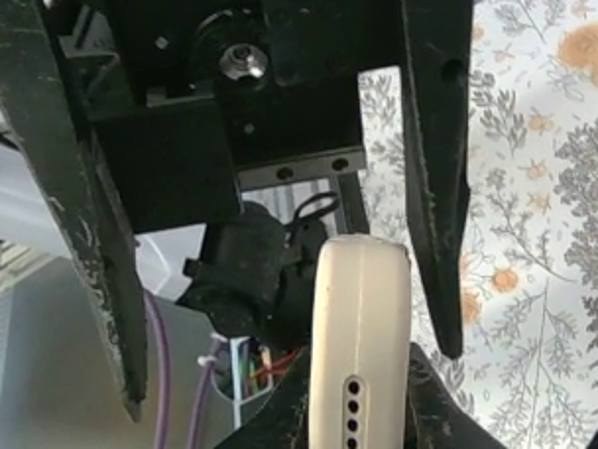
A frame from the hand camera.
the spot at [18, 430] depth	84.3 cm
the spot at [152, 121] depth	24.8 cm
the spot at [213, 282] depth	54.0 cm
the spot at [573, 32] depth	63.9 cm
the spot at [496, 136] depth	63.7 cm
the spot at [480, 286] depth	57.6 cm
